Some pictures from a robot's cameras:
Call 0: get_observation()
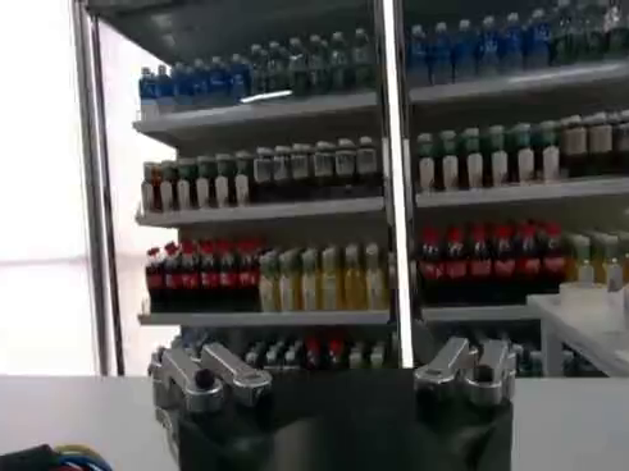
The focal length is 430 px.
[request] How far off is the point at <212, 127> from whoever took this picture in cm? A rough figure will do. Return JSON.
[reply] {"answer_cm": 154}
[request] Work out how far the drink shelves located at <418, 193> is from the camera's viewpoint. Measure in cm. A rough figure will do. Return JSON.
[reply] {"answer_cm": 129}
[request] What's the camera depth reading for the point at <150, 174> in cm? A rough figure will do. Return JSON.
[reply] {"answer_cm": 156}
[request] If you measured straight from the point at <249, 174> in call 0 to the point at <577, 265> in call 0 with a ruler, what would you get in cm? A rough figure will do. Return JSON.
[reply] {"answer_cm": 108}
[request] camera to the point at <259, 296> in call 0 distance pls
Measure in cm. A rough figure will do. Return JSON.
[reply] {"answer_cm": 148}
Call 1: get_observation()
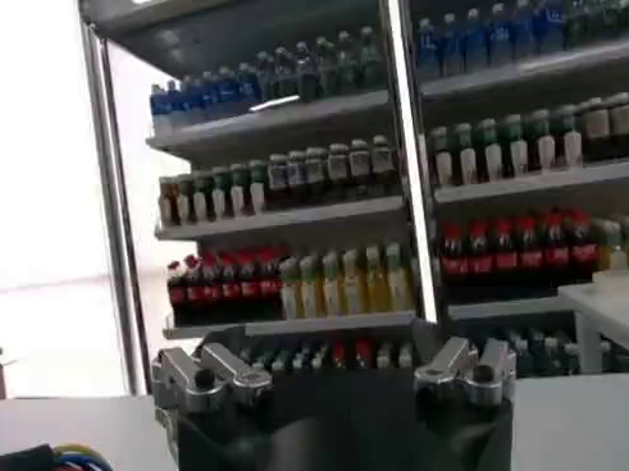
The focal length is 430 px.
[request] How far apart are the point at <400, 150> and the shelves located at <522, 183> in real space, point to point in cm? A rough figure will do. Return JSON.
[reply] {"answer_cm": 38}
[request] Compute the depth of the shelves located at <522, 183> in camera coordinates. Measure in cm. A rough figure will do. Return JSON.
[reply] {"answer_cm": 125}
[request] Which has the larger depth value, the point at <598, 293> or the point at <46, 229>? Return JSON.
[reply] {"answer": "point at <46, 229>"}
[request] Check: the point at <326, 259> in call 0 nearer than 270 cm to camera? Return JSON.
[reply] {"answer": true}
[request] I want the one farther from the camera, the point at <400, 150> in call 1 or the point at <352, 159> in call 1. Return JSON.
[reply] {"answer": "point at <352, 159> in call 1"}
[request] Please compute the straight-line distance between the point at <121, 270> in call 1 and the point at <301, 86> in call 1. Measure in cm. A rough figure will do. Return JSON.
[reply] {"answer_cm": 148}
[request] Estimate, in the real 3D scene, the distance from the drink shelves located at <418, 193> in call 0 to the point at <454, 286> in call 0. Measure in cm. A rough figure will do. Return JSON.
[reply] {"answer_cm": 31}
